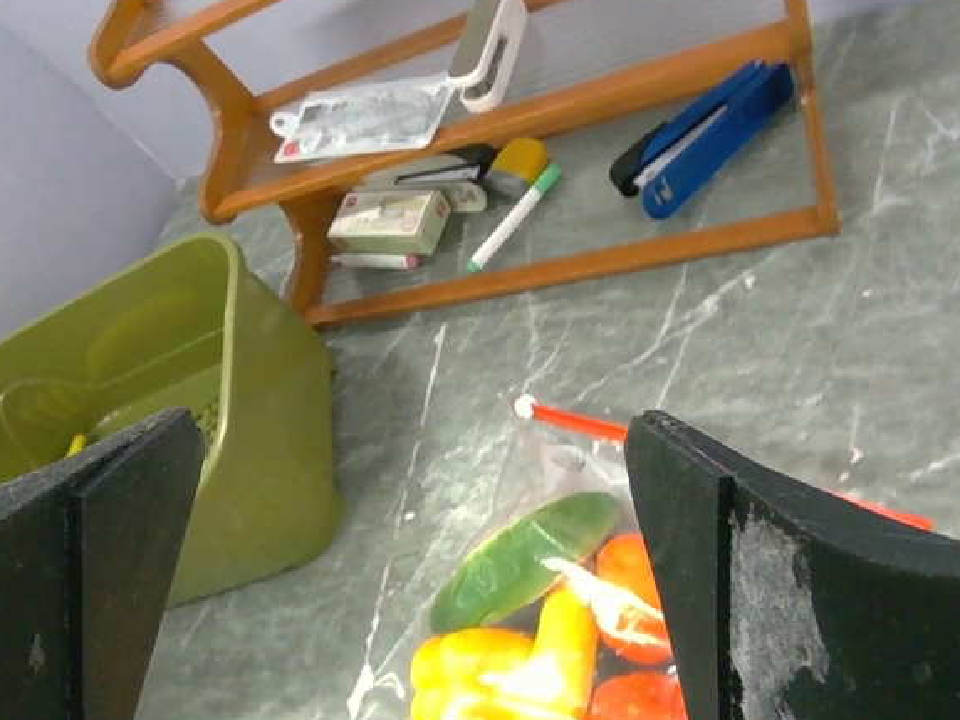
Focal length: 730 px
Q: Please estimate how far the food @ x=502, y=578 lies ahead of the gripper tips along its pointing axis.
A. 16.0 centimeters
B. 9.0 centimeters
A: B
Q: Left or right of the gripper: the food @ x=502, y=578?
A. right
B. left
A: A
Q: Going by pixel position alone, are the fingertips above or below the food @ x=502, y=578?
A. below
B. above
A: B
